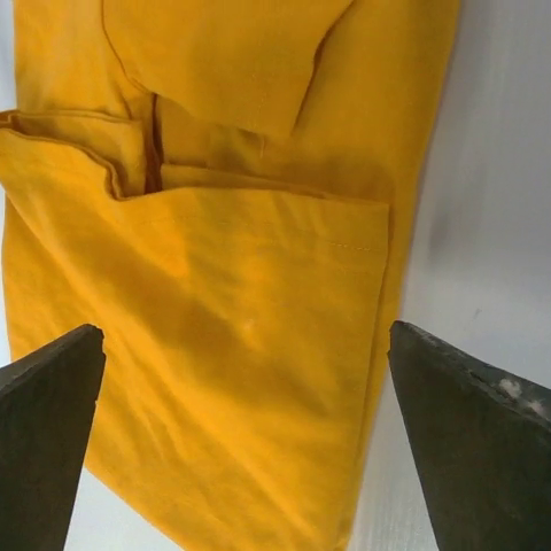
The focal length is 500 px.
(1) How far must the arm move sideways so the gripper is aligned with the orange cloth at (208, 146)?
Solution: It's 0.6 in left.
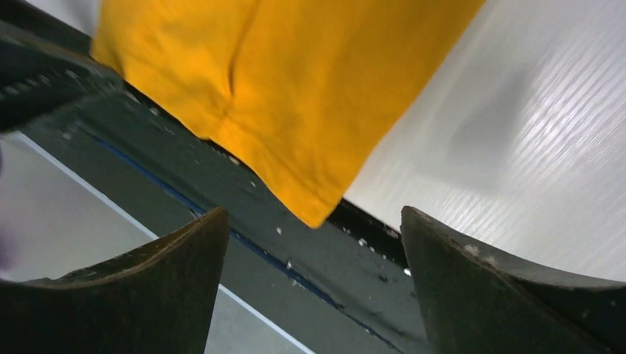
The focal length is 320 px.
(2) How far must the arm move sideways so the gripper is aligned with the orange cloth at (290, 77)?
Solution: It's 0.5 in left.
